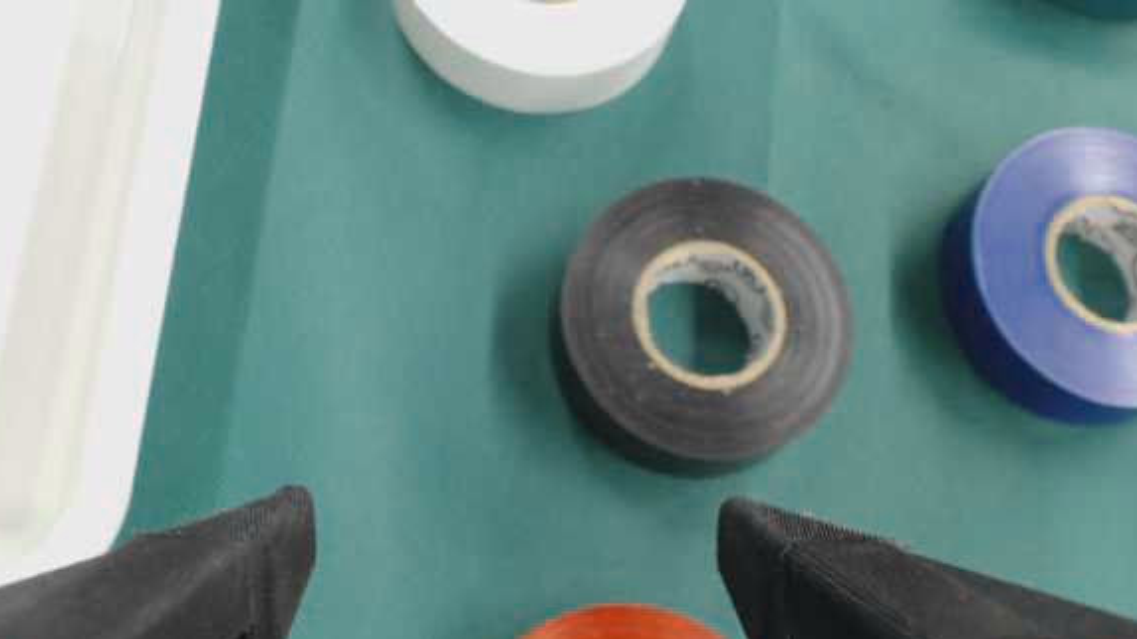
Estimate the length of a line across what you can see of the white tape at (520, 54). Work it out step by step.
True size ≈ 5.9 cm
Edge pixels: (421, 56), (657, 56)
Size in the image = 657 - 421 = 236 px
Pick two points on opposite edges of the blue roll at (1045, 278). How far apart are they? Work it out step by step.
True size ≈ 7.1 cm
Edge pixels: (1045, 133), (1045, 415)
Size in the image = 415 - 133 = 282 px
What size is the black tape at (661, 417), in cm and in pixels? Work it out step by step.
True size ≈ 6.9 cm
Edge pixels: (560, 322), (850, 322)
Size in the image = 850 - 560 = 290 px
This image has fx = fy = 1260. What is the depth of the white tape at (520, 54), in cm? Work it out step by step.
Distance = focal length · true size / size in the image = 1260 · 5.9 / 236 = 31.5 cm
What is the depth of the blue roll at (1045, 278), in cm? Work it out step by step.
Distance = focal length · true size / size in the image = 1260 · 7.1 / 282 = 31.7 cm
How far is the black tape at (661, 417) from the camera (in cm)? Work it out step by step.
Distance = focal length · true size / size in the image = 1260 · 6.9 / 290 = 30.0 cm
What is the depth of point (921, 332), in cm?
31.7
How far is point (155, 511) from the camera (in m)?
0.279
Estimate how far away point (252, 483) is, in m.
0.284
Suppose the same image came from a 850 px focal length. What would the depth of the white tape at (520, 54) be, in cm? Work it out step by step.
Distance = focal length · true size / size in the image = 850 · 5.9 / 236 = 21.2 cm
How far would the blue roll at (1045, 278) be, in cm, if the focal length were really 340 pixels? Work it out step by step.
Distance = focal length · true size / size in the image = 340 · 7.1 / 282 = 8.6 cm
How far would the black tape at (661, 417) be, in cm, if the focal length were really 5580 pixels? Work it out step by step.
Distance = focal length · true size / size in the image = 5580 · 6.9 / 290 = 132.8 cm
